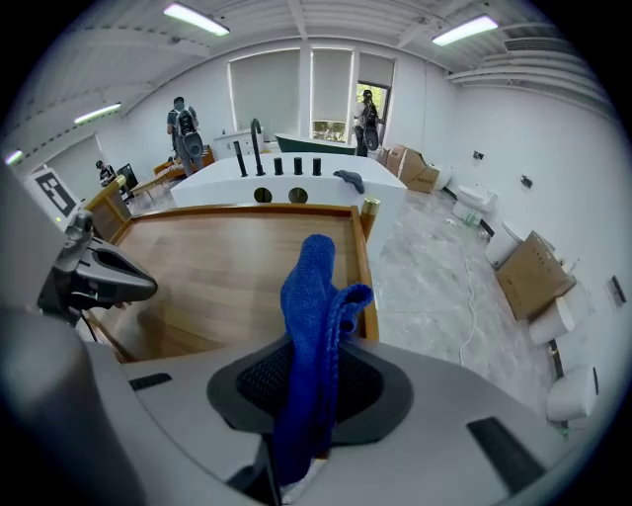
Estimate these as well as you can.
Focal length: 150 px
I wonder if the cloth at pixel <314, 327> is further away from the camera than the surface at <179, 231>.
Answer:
No
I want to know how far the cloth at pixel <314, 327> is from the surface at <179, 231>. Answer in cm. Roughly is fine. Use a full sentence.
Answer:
A straight line from the cloth at pixel <314, 327> to the surface at <179, 231> would be 32 cm long.
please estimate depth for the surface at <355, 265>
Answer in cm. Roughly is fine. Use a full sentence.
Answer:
The picture puts the surface at <355, 265> at a depth of 18 cm.
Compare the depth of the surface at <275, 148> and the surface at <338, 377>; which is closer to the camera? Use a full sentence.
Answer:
Out of the surface at <275, 148> and the surface at <338, 377>, closest to the camera is the surface at <338, 377>.
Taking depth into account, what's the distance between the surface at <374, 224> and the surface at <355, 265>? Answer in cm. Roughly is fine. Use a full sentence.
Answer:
Between the surface at <374, 224> and the surface at <355, 265>, the distance is 79 cm.
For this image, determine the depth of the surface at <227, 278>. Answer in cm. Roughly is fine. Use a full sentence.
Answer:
Looking through the camera, the surface at <227, 278> is about 17 cm away.
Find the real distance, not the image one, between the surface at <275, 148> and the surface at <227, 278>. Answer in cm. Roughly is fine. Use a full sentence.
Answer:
Taking depth into account, the surface at <275, 148> and the surface at <227, 278> are 389 cm apart.
